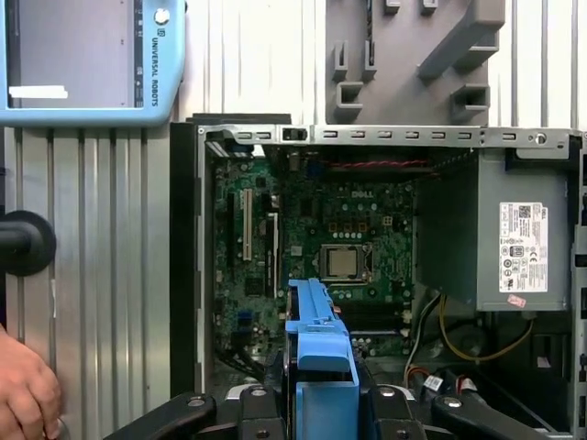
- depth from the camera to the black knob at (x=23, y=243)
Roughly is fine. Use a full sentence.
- The range from the camera to the black knob at (x=23, y=243) is 0.44 meters.
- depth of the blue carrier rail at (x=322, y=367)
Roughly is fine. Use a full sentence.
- The range from the camera to the blue carrier rail at (x=322, y=367) is 0.13 meters.
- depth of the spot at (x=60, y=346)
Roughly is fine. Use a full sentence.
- The range from the camera to the spot at (x=60, y=346) is 0.46 meters.
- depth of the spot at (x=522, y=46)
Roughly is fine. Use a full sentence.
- The range from the camera to the spot at (x=522, y=46) is 0.47 meters.
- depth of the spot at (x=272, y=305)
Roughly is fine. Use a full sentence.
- The range from the camera to the spot at (x=272, y=305) is 0.45 meters.
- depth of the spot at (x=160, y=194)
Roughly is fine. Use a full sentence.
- The range from the camera to the spot at (x=160, y=194) is 0.46 meters.
